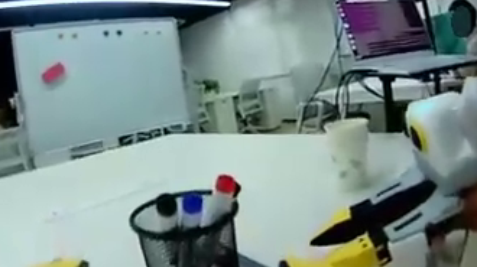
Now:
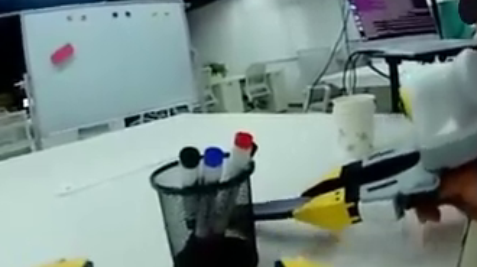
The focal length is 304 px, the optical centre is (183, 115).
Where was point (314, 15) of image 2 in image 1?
[307, 31]
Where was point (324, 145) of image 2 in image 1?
[316, 171]
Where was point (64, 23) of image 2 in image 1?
[55, 41]
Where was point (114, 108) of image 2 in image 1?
[107, 127]
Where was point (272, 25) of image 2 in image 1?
[265, 41]
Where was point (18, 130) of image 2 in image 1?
[10, 147]
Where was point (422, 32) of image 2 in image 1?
[416, 48]
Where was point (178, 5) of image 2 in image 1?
[170, 23]
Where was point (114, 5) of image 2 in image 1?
[106, 23]
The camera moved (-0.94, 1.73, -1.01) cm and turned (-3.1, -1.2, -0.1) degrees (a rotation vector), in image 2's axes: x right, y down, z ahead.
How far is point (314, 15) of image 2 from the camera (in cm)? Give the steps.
In image 1: (307, 31)
Lens distortion: too large to triangulate
Depth ≈ 462.8 cm
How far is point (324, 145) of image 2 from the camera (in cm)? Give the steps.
In image 1: (316, 171)
Lens distortion: too large to triangulate
Depth ≈ 55.0 cm
